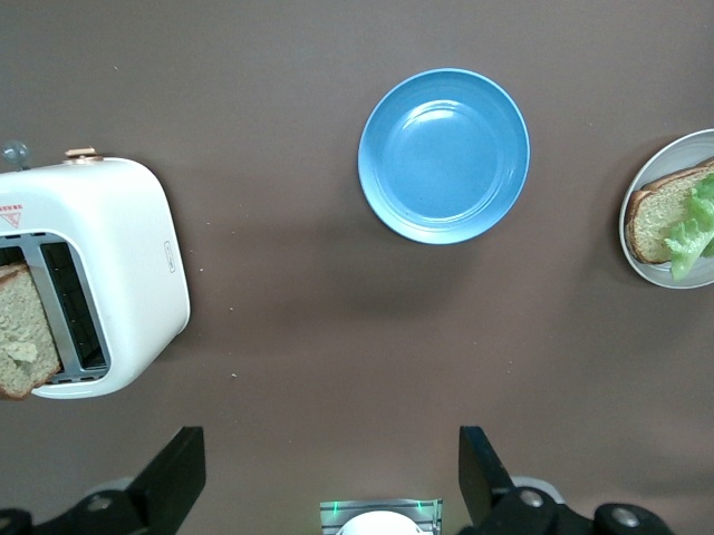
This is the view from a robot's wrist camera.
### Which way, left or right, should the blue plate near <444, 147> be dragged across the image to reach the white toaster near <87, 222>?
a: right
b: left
b

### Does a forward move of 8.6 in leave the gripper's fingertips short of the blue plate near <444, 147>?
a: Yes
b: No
a

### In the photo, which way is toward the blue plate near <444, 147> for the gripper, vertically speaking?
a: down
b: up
b

